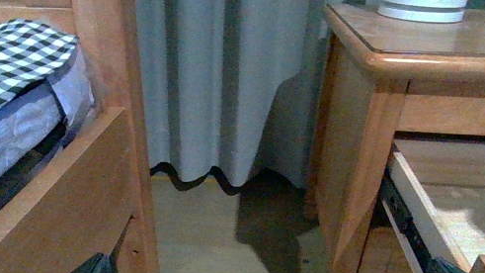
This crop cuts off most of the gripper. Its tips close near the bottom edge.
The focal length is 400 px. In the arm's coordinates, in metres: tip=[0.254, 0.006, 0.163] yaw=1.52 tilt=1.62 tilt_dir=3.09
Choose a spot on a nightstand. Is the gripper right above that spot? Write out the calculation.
Nightstand: pixel (360, 93)
Where the gripper would land: below the picture
Offset right in the picture ~ 0.157 m
Offset up in the picture ~ 0.410 m
Picture right, in the arm's axes = (cos(yaw), sin(yaw)) = (cos(1.52), sin(1.52)) = (0.051, 0.999)
Picture up, in the arm's axes = (-sin(yaw), cos(yaw)) = (-0.999, 0.051)
Move = offset right * picture right + offset up * picture up = 0.157 * (0.051, 0.999) + 0.410 * (-0.999, 0.051) = (-0.402, 0.178) m
Target = tip + move = (0.254, 0.006) + (-0.402, 0.178) = (-0.148, 0.184) m
Length of the move = sqrt((-0.402)**2 + 0.178**2) = 0.440 m
Lined up (within 0.02 m)? 0.440 >= 0.02, so no
